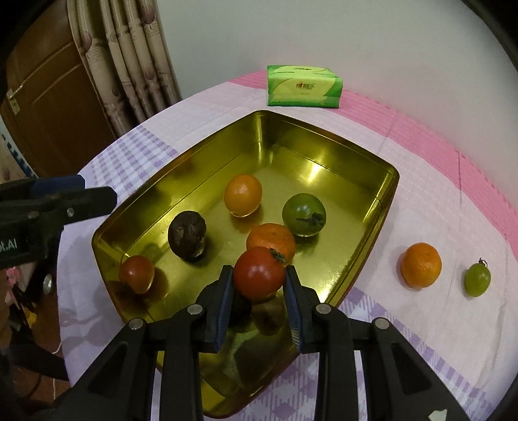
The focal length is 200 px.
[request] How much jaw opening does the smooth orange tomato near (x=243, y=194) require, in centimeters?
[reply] I'd say 3 cm.
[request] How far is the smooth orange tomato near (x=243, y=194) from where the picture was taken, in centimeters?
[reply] 17 cm, roughly.
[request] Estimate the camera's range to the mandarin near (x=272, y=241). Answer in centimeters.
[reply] 14 cm.
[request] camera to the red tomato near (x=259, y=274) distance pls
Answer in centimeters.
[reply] 10 cm.
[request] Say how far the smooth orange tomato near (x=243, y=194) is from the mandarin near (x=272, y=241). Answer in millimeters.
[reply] Roughly 51 mm.
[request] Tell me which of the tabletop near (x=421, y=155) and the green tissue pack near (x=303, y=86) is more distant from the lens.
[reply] The green tissue pack is deeper.
